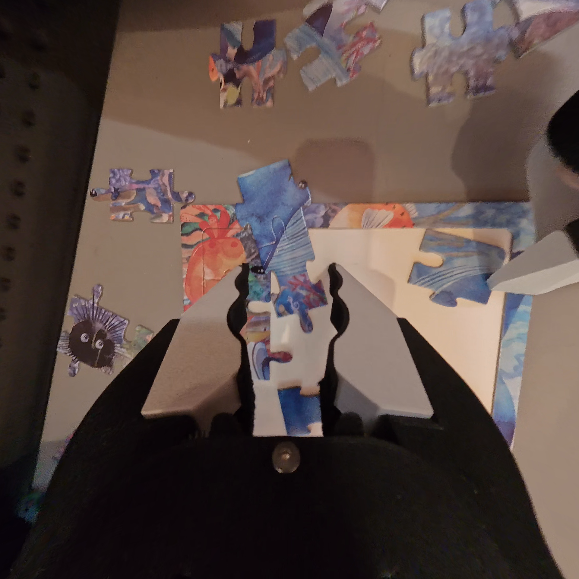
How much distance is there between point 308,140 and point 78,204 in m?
0.163

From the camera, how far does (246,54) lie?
14.7 cm

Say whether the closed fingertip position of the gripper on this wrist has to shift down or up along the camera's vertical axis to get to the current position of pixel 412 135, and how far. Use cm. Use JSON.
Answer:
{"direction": "up", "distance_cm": 7.5}

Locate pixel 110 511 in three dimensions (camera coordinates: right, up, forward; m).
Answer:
(-0.031, -0.039, 0.042)

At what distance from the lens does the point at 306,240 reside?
0.510 ft

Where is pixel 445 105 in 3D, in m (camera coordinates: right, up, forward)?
(0.088, 0.104, 0.137)

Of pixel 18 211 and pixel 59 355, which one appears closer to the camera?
pixel 18 211

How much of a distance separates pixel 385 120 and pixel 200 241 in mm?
136

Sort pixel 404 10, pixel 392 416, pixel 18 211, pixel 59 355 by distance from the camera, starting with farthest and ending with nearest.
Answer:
1. pixel 59 355
2. pixel 18 211
3. pixel 404 10
4. pixel 392 416

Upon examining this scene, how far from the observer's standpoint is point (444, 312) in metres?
0.149

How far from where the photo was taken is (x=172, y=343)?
8.0cm

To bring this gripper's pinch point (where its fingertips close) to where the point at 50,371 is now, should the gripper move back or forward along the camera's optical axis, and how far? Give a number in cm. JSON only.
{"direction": "forward", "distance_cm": 3.7}

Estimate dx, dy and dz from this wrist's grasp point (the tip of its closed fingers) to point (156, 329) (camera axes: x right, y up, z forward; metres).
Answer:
(-0.097, -0.044, 0.024)

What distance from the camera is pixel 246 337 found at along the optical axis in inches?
6.60

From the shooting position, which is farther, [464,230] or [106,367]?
[106,367]

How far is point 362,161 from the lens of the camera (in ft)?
0.480

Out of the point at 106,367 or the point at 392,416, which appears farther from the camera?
the point at 106,367

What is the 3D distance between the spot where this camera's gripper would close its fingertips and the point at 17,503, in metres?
0.301

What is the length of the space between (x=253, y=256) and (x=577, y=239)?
5.68 inches

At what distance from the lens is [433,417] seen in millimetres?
61

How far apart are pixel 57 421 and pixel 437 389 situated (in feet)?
0.892

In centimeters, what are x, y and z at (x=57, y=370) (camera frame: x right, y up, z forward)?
(-18.2, -6.3, 19.0)

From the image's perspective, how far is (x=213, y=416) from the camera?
2.59 inches

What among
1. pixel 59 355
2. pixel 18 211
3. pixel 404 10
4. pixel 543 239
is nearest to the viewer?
pixel 543 239

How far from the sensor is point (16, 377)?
0.580 feet

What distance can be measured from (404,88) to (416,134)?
0.086 feet

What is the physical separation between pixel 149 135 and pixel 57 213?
0.264 feet
